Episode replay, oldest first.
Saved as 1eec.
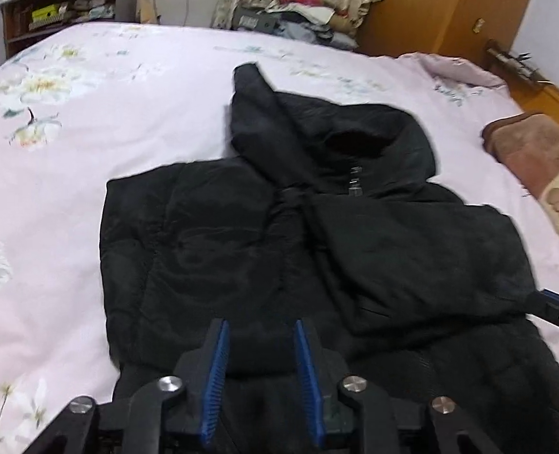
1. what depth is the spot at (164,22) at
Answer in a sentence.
From the lens, the spot at (164,22) is about 1428 mm away.
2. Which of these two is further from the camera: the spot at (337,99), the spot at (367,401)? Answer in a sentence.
Of the spot at (337,99) and the spot at (367,401), the one farther from the camera is the spot at (337,99).
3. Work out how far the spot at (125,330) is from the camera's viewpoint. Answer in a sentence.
Looking through the camera, the spot at (125,330) is about 154 mm away.
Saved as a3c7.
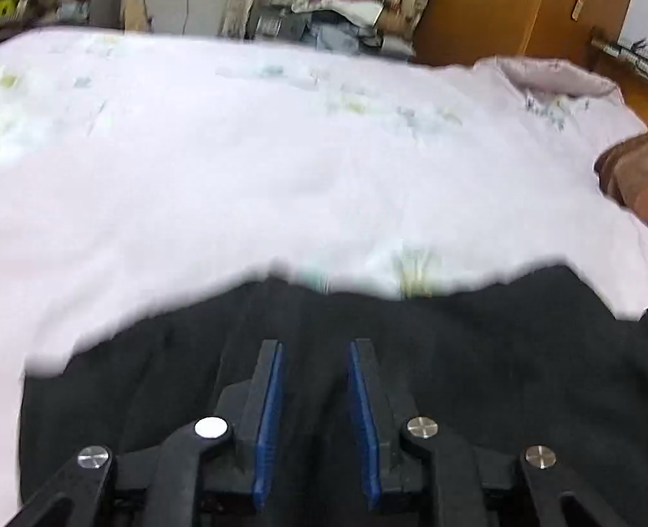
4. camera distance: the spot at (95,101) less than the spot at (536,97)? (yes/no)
Yes
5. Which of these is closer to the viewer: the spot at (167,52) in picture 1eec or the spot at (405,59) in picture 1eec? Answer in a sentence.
Comparing the spot at (167,52) in picture 1eec and the spot at (405,59) in picture 1eec, the smaller distance from the camera belongs to the spot at (167,52) in picture 1eec.
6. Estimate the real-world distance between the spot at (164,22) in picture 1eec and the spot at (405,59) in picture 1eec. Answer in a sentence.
The vector from the spot at (164,22) in picture 1eec to the spot at (405,59) in picture 1eec has a length of 1379 mm.
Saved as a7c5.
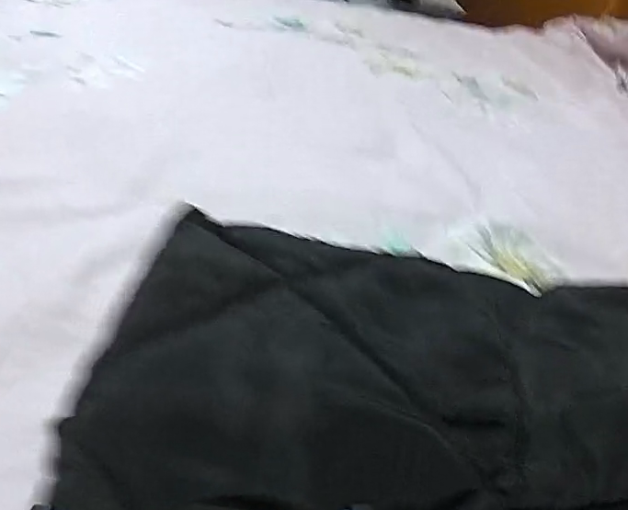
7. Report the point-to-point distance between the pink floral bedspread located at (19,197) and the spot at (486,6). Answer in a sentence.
The straight-line distance between the pink floral bedspread located at (19,197) and the spot at (486,6) is 1796 mm.
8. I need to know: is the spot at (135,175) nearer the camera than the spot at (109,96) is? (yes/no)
Yes
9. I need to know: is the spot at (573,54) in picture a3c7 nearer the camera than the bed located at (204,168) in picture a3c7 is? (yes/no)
No
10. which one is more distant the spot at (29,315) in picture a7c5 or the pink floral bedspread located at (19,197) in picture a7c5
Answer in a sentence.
Of the two, the spot at (29,315) in picture a7c5 and the pink floral bedspread located at (19,197) in picture a7c5, the farther is the pink floral bedspread located at (19,197) in picture a7c5.
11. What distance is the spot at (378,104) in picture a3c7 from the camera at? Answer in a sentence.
The camera is separated from the spot at (378,104) in picture a3c7 by 678 mm.
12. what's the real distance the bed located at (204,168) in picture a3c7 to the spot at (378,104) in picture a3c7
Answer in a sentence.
Going straight from the bed located at (204,168) in picture a3c7 to the spot at (378,104) in picture a3c7 covers 417 mm.
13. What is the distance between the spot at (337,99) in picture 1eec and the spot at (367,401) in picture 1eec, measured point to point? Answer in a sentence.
Going straight from the spot at (337,99) in picture 1eec to the spot at (367,401) in picture 1eec covers 610 mm.
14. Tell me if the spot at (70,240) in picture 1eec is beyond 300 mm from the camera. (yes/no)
No
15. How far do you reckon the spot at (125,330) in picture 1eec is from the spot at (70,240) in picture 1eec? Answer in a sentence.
A straight line from the spot at (125,330) in picture 1eec to the spot at (70,240) in picture 1eec would be 111 mm long.
